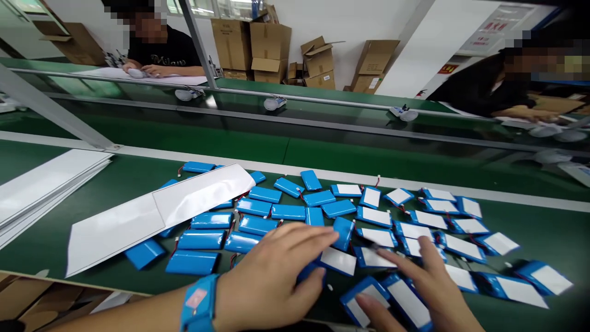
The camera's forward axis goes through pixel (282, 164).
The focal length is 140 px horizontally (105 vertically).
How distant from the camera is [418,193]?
14.47 inches

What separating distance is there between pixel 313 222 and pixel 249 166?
0.729ft

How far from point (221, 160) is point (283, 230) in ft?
0.904

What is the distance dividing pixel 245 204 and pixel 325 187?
19.0 cm

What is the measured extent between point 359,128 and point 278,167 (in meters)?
0.463

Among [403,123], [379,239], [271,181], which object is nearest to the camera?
[379,239]

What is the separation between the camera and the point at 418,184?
1.221ft

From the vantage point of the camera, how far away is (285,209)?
29.4cm

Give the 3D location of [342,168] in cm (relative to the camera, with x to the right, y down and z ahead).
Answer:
(24.6, 2.3, 58.5)

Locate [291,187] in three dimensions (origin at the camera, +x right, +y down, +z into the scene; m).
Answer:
(0.021, 0.069, 0.328)

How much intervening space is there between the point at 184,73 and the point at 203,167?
1.075 meters

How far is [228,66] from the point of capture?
1.826 m

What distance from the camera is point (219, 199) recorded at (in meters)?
0.293

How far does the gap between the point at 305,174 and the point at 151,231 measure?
12.93 inches

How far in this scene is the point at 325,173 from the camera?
36.7 centimetres

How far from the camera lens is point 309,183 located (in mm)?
346

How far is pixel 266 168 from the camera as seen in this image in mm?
367

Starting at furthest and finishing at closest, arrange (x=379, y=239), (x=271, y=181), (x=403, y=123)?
(x=403, y=123), (x=271, y=181), (x=379, y=239)

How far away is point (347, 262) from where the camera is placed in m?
0.219

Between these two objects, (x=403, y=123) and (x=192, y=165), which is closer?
(x=192, y=165)

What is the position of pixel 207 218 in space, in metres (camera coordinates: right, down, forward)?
(-0.142, 0.135, 0.269)

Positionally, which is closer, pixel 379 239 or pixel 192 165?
pixel 379 239
